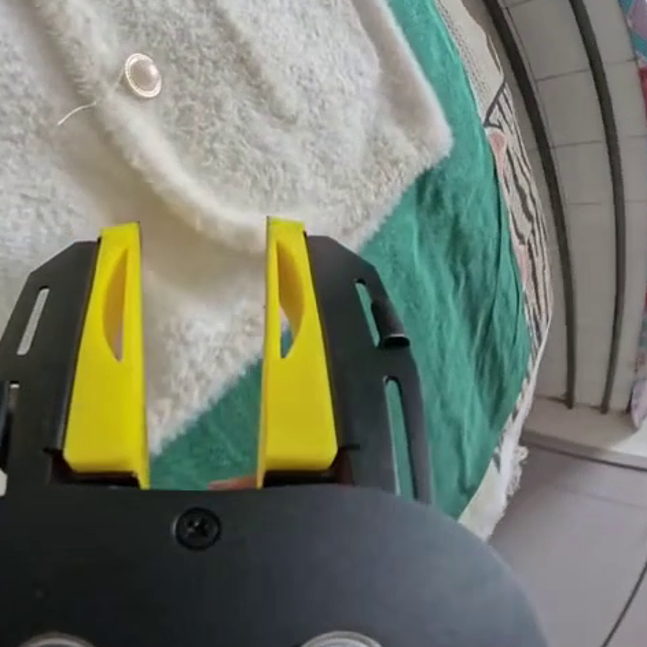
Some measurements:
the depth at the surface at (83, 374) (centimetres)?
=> 6.8 centimetres.
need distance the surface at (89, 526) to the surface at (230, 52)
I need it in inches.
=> 8.3 inches.
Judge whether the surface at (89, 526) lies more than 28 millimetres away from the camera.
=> Yes.
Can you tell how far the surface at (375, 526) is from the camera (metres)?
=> 0.056 metres.
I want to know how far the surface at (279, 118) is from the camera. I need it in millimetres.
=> 196 millimetres.
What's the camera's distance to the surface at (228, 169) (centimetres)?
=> 18.1 centimetres.
